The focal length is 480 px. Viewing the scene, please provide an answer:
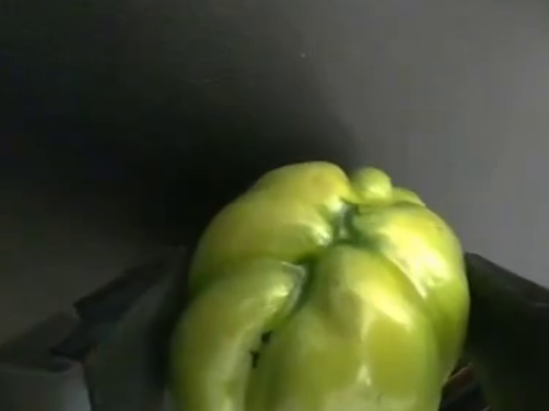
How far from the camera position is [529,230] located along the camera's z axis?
0.176 meters

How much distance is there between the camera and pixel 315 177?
0.093m

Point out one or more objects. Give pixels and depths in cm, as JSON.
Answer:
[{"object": "green pepper", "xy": [325, 318], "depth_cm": 7.9}]

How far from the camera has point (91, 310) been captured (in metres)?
0.075

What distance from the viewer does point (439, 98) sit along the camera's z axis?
0.412 ft

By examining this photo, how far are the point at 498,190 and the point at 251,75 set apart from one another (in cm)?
9.9

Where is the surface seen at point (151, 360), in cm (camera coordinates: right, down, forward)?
(-2.1, 2.7, 8.4)

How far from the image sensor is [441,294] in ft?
0.287

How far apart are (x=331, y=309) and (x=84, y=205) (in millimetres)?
65

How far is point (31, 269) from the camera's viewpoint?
0.385 ft

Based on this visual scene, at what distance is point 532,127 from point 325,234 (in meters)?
0.094

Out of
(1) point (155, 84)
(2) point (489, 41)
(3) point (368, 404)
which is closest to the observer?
(3) point (368, 404)

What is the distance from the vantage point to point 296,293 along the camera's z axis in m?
0.083

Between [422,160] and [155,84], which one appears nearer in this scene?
[155,84]

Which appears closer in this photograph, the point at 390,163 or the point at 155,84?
the point at 155,84

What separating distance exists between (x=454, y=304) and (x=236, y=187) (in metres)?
0.059

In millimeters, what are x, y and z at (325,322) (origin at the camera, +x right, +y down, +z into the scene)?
(8, 19, 78)

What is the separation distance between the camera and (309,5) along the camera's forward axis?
0.099 meters
